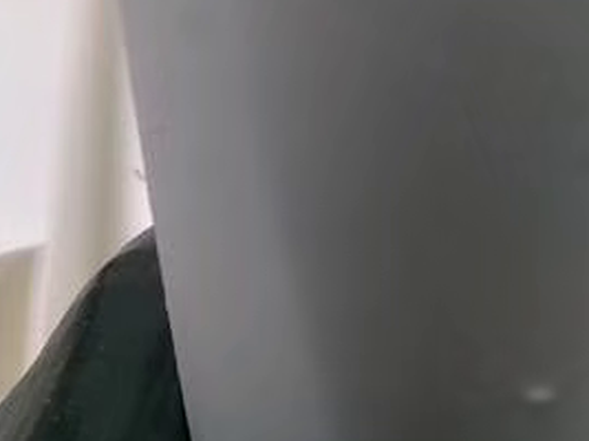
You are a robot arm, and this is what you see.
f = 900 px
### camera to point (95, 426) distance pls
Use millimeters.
61 mm.

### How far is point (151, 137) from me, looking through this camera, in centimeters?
Maybe 5.7 cm.

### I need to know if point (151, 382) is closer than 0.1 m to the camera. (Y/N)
Y.

